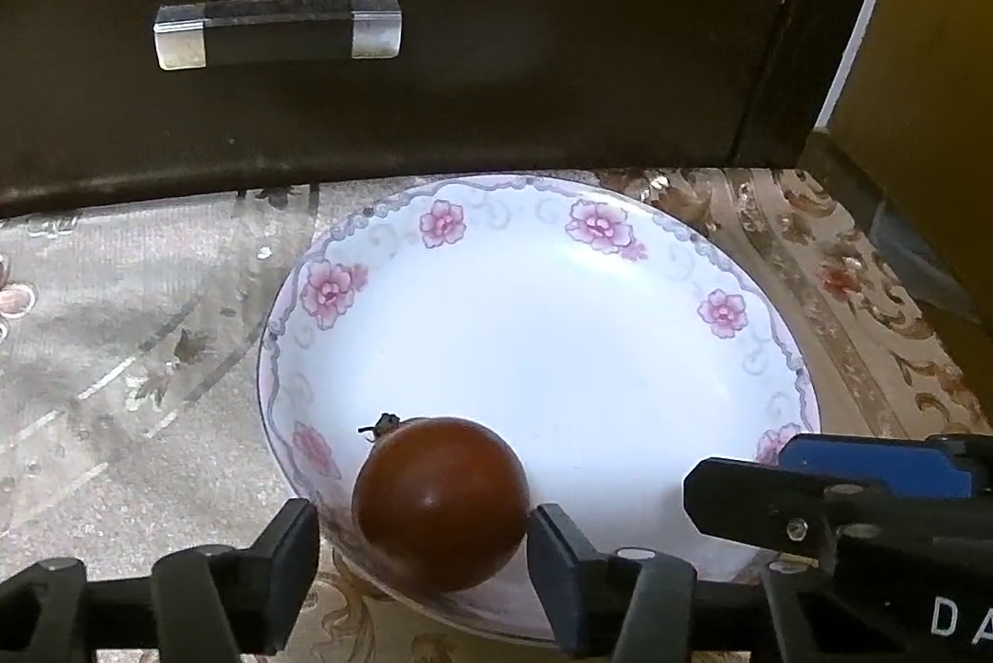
Kindly provide the distance between the metal handle at (x=278, y=26) and the round brown fruit at (x=442, y=488). Give it in inches. Roughly is fine. Answer in a sentence.
Answer: The actual distance between the metal handle at (x=278, y=26) and the round brown fruit at (x=442, y=488) is close to 7 in.
Is the breadth of the round brown fruit smaller than 2 in?
Answer: Yes.
